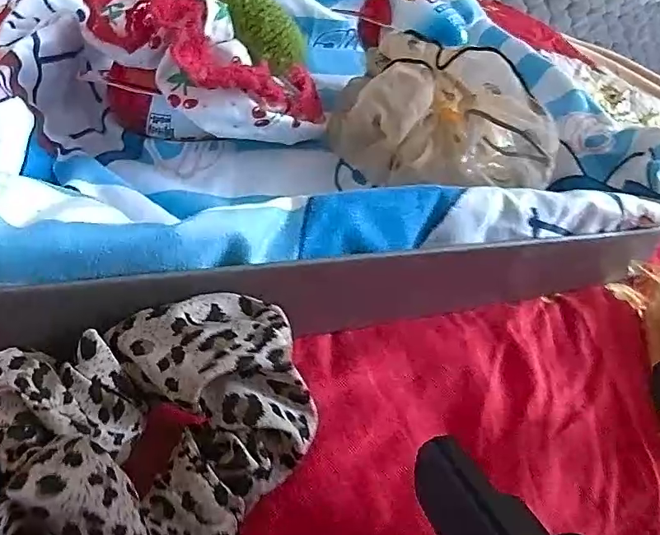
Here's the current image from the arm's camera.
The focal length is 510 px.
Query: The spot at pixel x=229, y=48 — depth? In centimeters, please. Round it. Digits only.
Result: 16
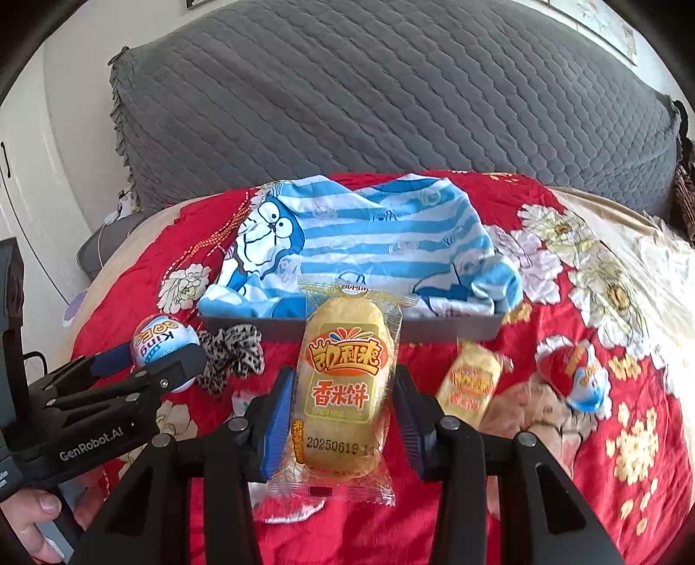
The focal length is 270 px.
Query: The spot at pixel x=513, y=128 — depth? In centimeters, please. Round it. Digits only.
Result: 45
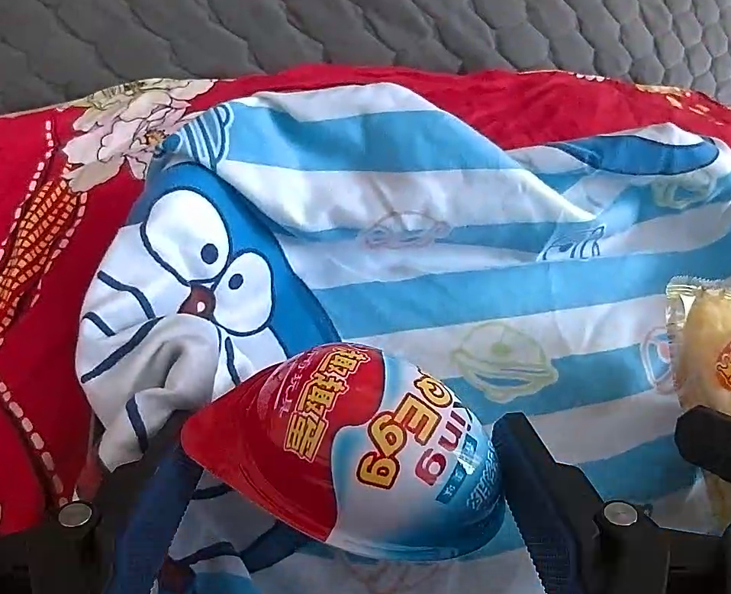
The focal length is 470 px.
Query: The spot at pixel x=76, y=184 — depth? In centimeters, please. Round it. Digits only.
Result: 21
